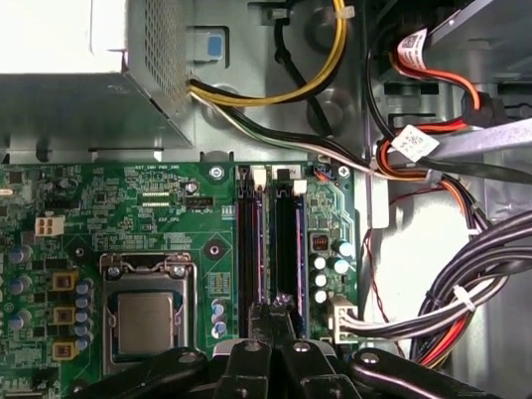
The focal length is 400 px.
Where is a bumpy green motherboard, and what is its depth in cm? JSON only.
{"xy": [76, 210], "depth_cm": 22.0}
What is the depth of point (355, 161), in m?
0.22
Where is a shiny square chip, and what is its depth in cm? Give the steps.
Pixel: (144, 322)
Endpoints: (116, 324), (173, 324)
Size in pixels = 173 - 116 = 57 px
Physical size ~ 3.0 cm
Depth = focal length * physical size / size in pixels = 400 * 3.0 / 57 = 21.1 cm
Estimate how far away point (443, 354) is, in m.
0.17
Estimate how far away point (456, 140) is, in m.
0.14
